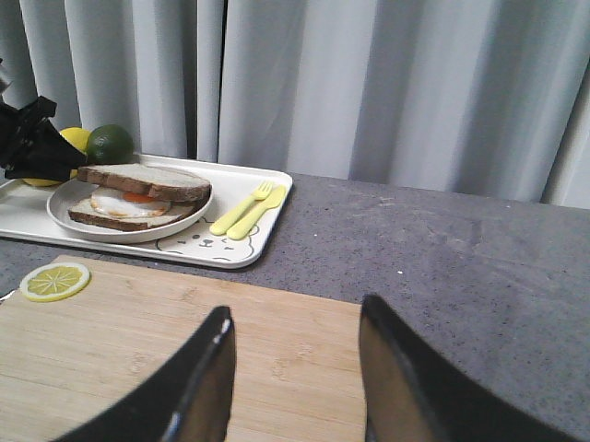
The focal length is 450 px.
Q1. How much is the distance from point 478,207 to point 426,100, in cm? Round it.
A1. around 18 cm

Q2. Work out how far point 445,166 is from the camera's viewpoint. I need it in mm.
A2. around 730 mm

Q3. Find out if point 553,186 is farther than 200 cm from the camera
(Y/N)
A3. N

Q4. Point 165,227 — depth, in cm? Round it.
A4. around 52 cm

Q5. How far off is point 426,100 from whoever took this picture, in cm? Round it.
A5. around 70 cm

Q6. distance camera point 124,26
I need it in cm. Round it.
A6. around 75 cm

